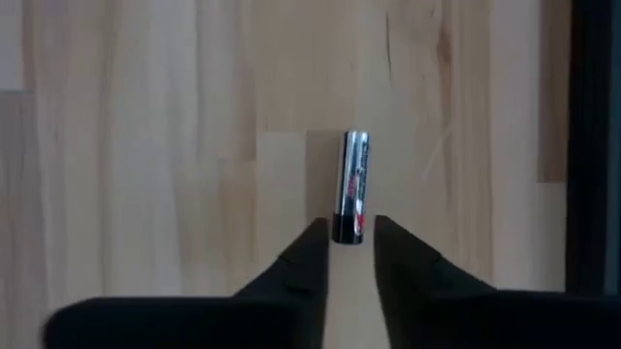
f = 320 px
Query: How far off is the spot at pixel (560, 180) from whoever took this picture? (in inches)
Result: 6.3 in.
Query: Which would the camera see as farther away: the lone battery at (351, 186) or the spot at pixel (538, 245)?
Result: The spot at pixel (538, 245).
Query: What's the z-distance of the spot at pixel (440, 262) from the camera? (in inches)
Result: 2.9 in.
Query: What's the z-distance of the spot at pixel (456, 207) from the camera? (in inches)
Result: 6.1 in.
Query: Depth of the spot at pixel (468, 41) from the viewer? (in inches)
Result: 6.0 in.
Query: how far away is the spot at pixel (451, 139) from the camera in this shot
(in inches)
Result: 6.0 in.
